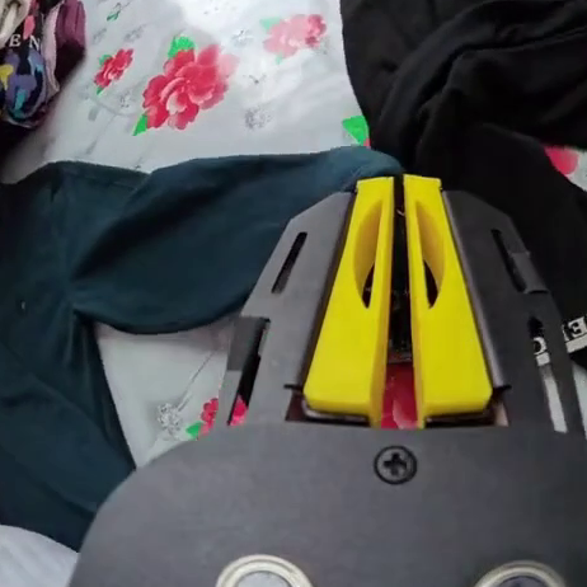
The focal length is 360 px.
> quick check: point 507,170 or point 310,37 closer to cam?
Point 507,170 is closer.
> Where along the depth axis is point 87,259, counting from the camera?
It's 42.2 centimeters away.
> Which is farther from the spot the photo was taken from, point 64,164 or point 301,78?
Point 64,164 is farther.
